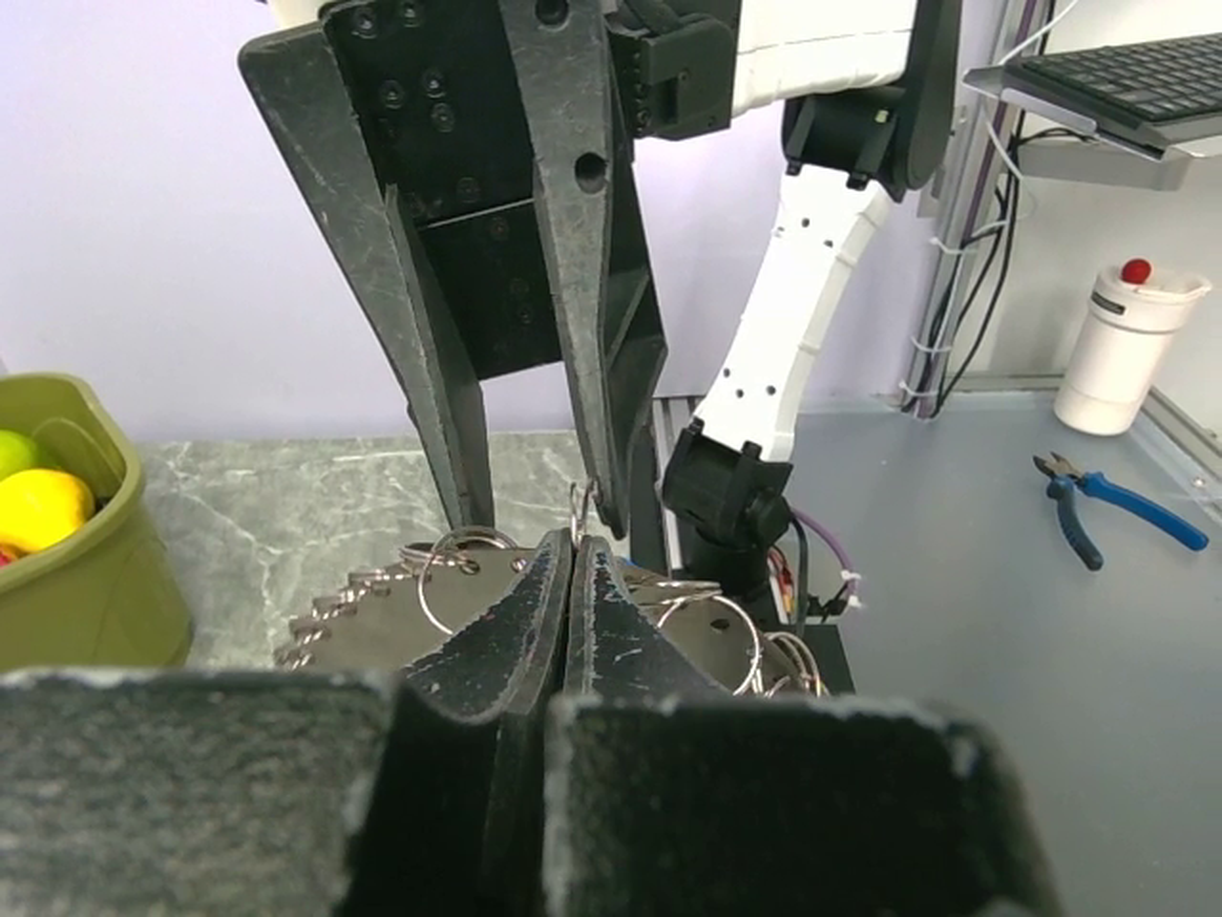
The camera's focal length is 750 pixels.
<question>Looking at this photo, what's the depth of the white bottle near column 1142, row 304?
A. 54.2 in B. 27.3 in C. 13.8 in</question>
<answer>B</answer>
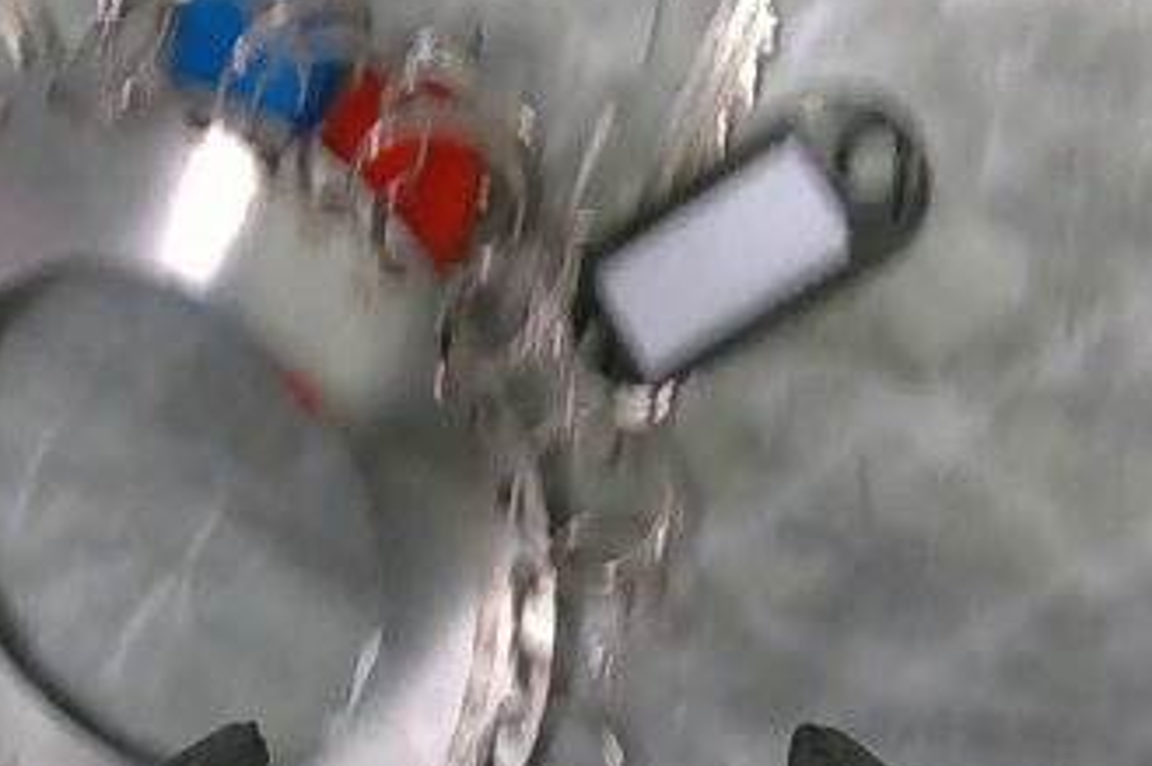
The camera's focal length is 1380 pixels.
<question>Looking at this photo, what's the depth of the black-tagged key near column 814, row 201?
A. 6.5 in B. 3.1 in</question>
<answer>A</answer>
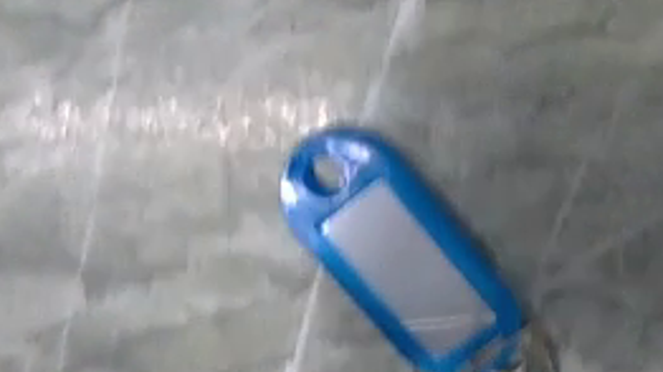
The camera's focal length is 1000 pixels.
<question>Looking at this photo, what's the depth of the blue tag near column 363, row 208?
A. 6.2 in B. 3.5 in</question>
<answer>A</answer>
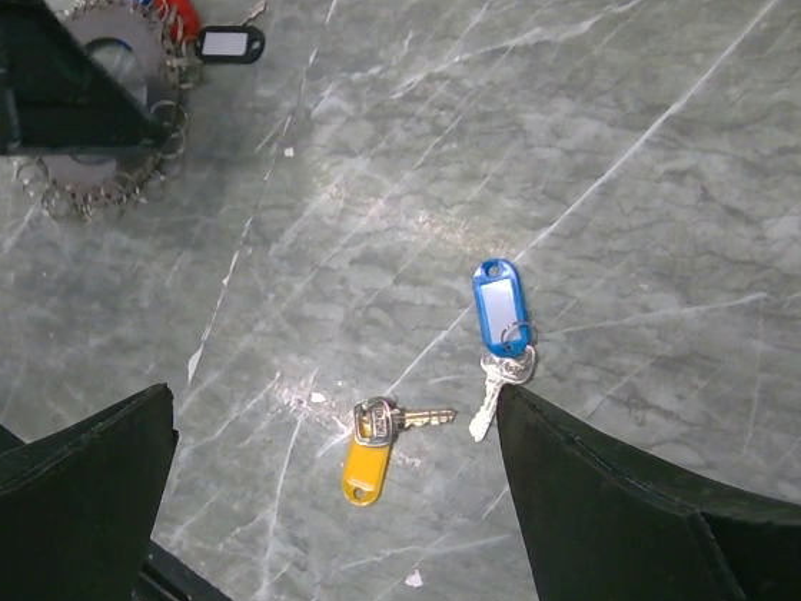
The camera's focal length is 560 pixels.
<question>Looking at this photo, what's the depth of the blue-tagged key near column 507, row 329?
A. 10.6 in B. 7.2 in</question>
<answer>A</answer>
